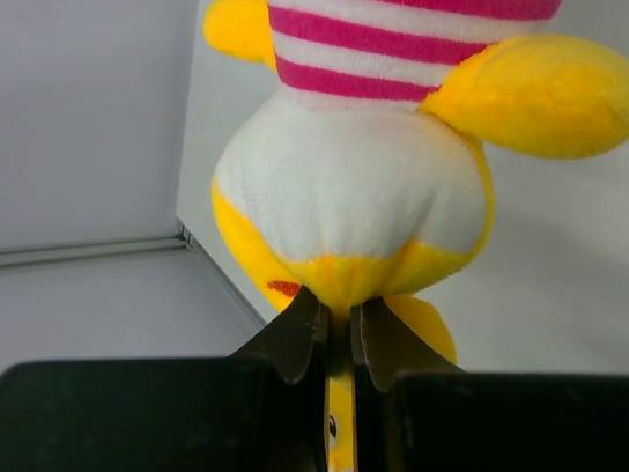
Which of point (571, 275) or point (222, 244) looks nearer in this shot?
point (571, 275)

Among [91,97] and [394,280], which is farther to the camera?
[91,97]

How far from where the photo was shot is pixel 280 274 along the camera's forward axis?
128mm

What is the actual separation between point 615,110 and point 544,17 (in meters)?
0.03

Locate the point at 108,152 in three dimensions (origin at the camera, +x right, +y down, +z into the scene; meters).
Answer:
(-0.320, -0.131, 0.712)

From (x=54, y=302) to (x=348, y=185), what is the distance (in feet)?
2.16

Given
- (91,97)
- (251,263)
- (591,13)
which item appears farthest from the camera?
(91,97)

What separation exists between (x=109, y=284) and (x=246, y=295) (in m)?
0.24

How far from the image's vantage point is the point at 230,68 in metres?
0.59

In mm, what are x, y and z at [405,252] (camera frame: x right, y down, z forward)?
(22, 4, 111)

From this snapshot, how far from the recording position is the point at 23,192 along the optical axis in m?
0.67

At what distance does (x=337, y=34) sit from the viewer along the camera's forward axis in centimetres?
10.7

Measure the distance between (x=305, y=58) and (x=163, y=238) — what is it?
0.77 m

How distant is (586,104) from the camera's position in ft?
0.30

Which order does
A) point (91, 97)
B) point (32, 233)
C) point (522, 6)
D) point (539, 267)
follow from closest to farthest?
1. point (522, 6)
2. point (539, 267)
3. point (91, 97)
4. point (32, 233)

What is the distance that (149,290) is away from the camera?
2.330ft

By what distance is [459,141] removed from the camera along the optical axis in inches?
4.37

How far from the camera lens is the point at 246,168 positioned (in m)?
0.12

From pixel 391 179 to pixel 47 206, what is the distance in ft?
2.40

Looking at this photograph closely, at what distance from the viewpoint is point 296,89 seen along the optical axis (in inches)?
4.67

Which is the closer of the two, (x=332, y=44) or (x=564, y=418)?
(x=564, y=418)

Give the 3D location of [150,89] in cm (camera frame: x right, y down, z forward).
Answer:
(-25.3, -22.7, 70.4)

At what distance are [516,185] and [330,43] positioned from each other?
0.720 ft
